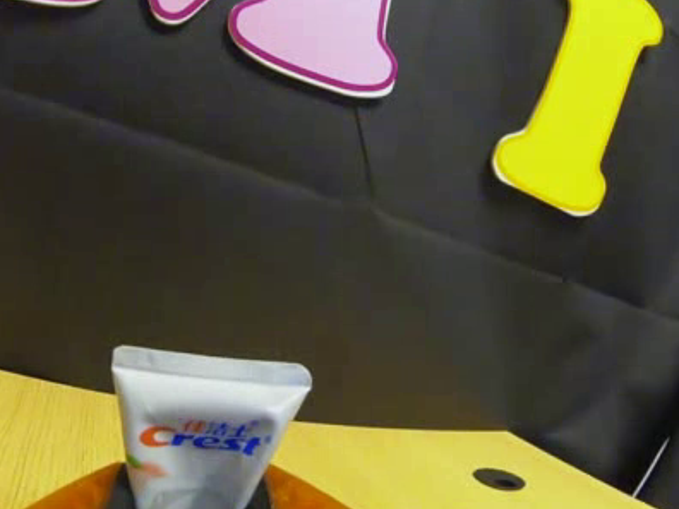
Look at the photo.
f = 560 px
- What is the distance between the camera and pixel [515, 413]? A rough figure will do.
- 650 millimetres, roughly.
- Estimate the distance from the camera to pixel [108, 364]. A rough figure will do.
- It's about 440 millimetres away.
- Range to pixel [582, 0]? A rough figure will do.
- 503 millimetres.
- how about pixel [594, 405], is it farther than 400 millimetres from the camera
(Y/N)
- Y.
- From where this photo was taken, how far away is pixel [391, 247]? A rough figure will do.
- Its depth is about 492 millimetres.
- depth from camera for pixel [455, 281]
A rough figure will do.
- It's roughly 533 millimetres from the lens.
